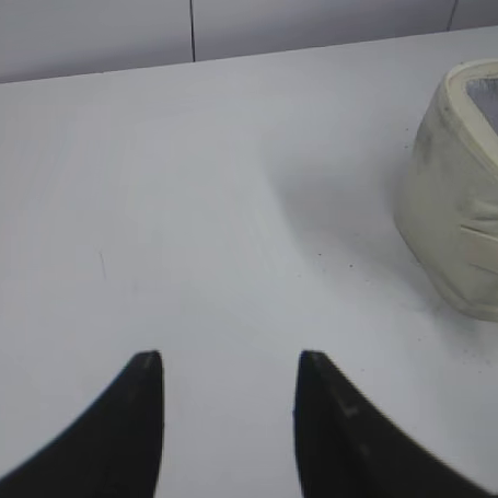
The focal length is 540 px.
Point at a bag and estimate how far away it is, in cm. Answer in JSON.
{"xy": [482, 208], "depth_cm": 35.2}
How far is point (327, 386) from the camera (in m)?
0.098
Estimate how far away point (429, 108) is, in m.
0.395
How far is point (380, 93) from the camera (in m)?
0.640
